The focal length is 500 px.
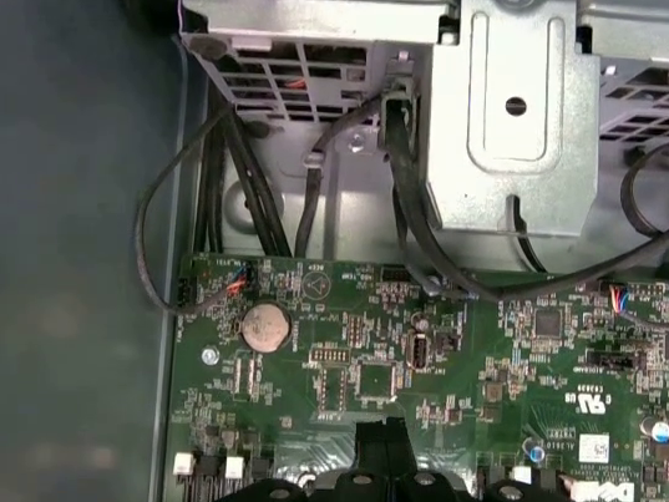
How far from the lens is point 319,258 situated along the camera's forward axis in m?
0.232

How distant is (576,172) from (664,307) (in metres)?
0.120

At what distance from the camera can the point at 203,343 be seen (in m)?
0.218

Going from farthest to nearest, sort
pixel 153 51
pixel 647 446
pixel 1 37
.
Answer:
pixel 647 446 → pixel 153 51 → pixel 1 37

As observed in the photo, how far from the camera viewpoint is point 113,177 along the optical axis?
162 mm

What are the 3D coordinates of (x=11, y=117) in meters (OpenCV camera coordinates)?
(-0.074, -0.030, 0.114)

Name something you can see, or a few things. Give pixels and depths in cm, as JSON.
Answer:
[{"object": "coin battery", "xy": [265, 328], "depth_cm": 21.0}, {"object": "metal drive cage", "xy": [506, 99], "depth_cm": 13.5}]

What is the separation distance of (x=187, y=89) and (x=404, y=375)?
0.510ft

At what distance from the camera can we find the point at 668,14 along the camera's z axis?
135 mm

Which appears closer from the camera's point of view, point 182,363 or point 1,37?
point 1,37

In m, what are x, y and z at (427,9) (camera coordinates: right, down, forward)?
(0.027, -0.069, 0.138)

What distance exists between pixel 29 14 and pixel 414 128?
0.105 m

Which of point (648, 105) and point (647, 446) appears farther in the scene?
point (647, 446)

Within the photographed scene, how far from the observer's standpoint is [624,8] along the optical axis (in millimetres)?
136

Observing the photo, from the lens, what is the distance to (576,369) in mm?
212

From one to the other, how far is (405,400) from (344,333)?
0.129 ft

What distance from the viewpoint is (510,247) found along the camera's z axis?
9.00 inches

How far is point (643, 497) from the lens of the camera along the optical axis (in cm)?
20.9
